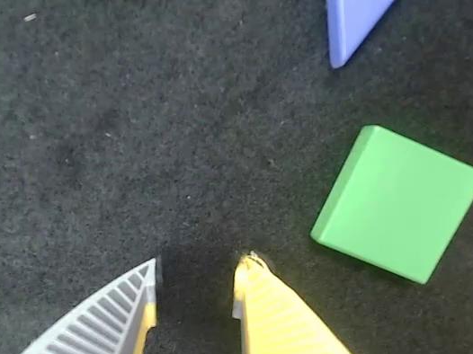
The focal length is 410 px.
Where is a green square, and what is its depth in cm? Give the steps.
Position in the image: (398, 202)
Edges: (337, 179), (455, 231)
Size in the image = √((455 - 337)² + (231 - 179)²) = 129 px
Actual size ≈ 3.9 cm
Distance = focal length × actual size / size in the image = 410 × 3.9 / 129 = 12.4 cm
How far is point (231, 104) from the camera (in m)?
0.13
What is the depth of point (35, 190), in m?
0.14
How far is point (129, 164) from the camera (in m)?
0.14
